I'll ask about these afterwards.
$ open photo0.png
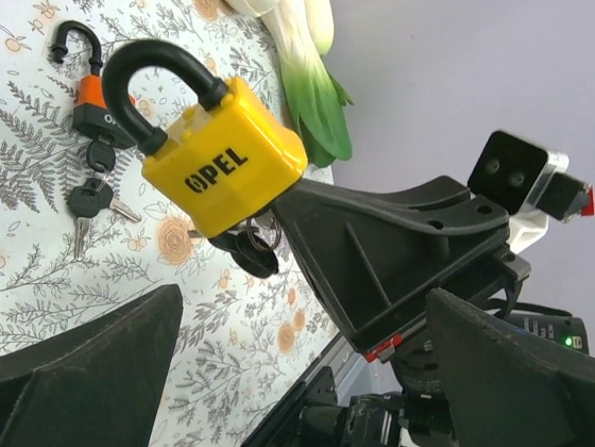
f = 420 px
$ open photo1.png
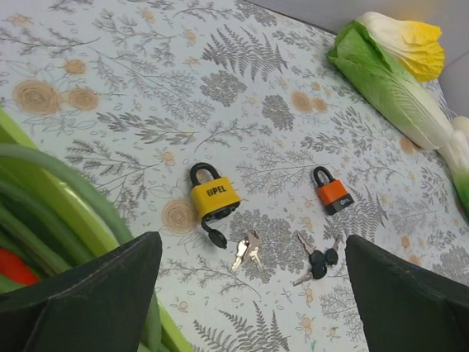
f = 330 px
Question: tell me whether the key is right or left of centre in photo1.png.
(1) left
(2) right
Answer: (2) right

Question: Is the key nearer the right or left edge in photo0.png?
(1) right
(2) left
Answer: (2) left

